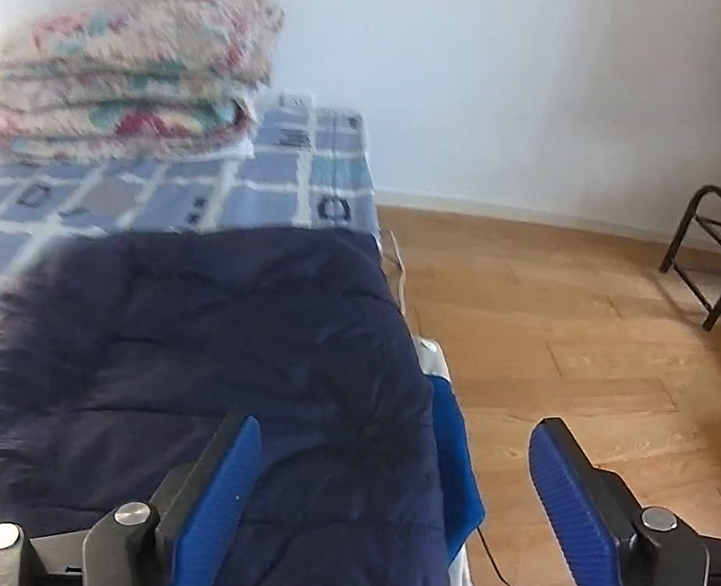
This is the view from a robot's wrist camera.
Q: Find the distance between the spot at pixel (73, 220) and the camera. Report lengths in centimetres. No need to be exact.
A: 73
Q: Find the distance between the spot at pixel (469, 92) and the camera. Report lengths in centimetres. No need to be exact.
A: 138
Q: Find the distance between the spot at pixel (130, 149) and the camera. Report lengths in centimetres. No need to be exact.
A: 94
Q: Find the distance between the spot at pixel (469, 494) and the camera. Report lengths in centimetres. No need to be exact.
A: 31
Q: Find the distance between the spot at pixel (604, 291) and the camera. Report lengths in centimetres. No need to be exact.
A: 137
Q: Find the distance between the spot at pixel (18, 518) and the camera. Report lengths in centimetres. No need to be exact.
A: 18
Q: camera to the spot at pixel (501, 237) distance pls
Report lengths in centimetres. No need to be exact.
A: 156
